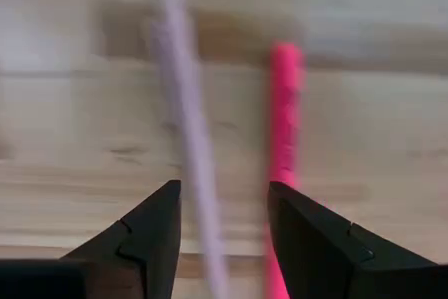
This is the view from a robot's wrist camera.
Lining the jaws up with the pink highlighter requires a translation of 2.0 cm to the right and 4.5 cm up.
